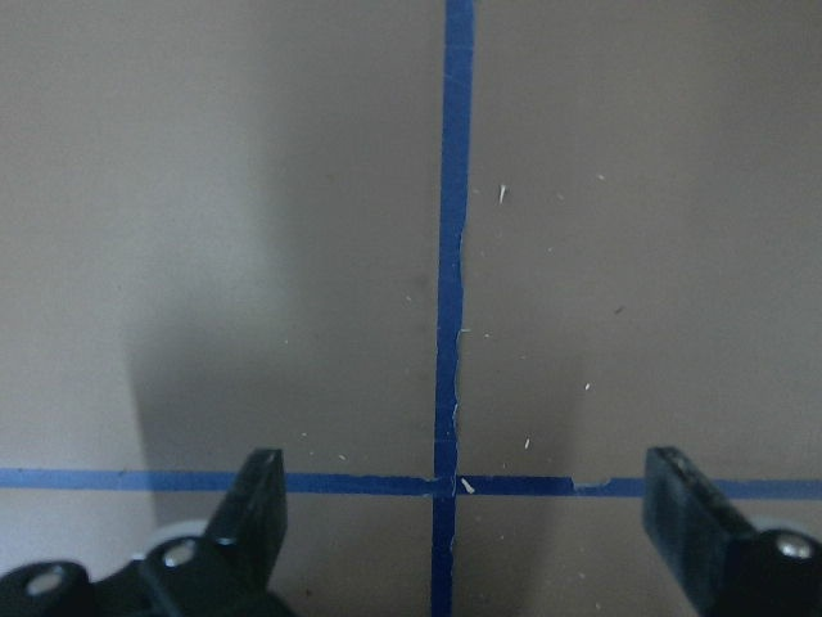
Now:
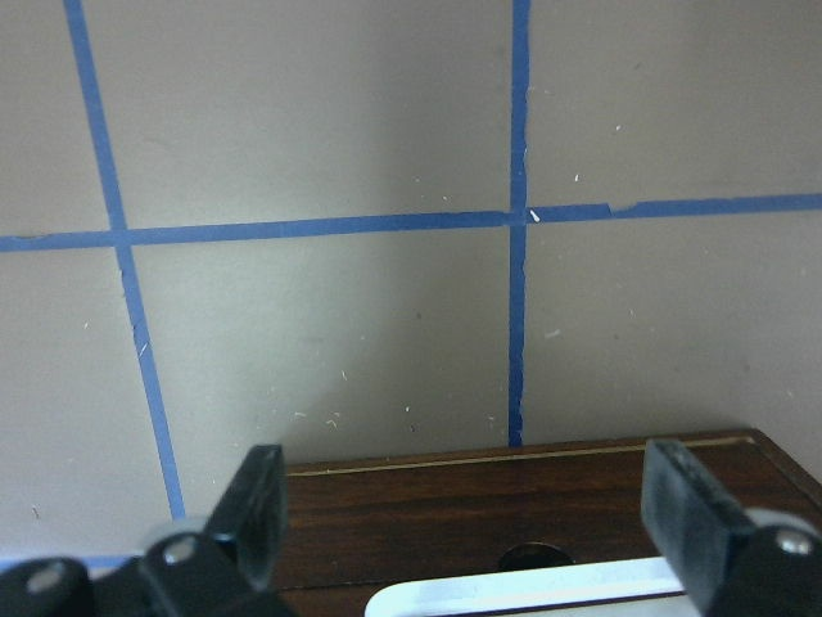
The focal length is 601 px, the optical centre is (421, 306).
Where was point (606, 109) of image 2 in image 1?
[573, 361]
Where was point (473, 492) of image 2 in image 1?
out of view
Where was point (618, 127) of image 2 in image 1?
[588, 385]
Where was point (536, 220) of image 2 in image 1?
[469, 491]
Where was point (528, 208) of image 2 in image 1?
[459, 477]
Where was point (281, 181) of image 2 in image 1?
[116, 424]
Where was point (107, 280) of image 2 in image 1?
out of view
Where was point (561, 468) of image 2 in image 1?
out of view
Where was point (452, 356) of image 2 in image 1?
out of view
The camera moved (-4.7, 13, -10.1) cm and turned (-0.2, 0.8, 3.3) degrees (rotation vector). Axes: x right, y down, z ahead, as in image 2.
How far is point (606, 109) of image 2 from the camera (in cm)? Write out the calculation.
In image 1: (573, 361)
Lens distortion: small
With the camera's turn undone = (573, 361) rotated by (0.2, -0.8, -3.3) degrees = (567, 350)
Disparity in y = 350 - 109 = 241 px
Pixels from centre = 350 - 306 = 44 px
Depth = (focal length * move down - pixels from centre * move ahead) / disparity = (601 * 13 - 44 * (-10.1)) / 241 = (7813 - (-444.4)) / 241 = 8257.4 / 241 = 34.3 cm
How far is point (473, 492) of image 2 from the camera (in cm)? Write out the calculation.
In image 1: out of view, so can't triangulate
Depth ~ 37.2 cm
